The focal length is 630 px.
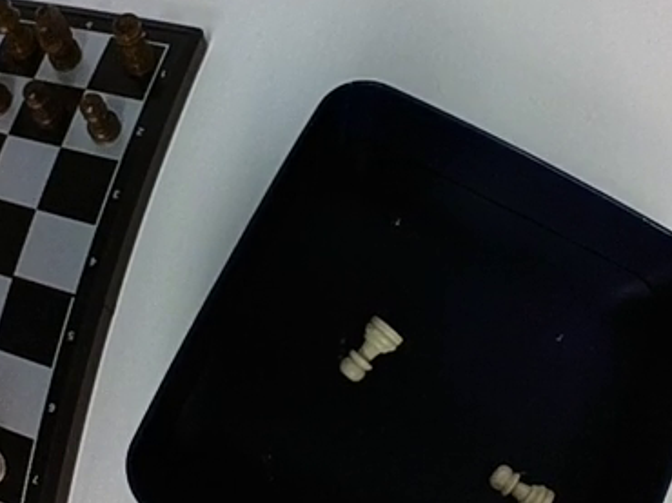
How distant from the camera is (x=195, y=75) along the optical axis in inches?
11.77

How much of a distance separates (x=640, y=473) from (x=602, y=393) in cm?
5.3

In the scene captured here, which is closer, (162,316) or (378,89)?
(378,89)

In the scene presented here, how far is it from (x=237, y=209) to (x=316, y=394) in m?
0.091

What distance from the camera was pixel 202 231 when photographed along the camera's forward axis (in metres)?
0.280

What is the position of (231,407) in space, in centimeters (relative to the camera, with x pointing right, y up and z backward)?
(-4.5, -6.6, -25.7)

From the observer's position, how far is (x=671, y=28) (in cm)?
32.7

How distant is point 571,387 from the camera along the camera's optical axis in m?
0.263

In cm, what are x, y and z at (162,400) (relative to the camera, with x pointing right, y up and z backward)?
(-6.1, -5.1, -20.9)

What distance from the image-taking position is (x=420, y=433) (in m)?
0.256

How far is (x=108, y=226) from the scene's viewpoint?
10.40 inches

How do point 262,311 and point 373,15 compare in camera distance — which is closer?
point 262,311

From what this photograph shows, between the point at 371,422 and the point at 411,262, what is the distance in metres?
0.073

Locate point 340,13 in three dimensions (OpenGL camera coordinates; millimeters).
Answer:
(1, 126, -317)

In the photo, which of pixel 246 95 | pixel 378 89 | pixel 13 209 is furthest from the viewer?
pixel 246 95

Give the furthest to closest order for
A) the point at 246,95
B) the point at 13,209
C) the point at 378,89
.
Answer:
the point at 246,95 → the point at 13,209 → the point at 378,89

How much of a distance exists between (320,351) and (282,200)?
0.066m

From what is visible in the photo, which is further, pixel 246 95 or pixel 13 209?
pixel 246 95

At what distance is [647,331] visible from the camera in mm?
253

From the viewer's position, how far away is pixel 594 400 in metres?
0.259

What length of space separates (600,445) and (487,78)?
19.0 cm

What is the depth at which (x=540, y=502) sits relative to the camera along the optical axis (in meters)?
0.236
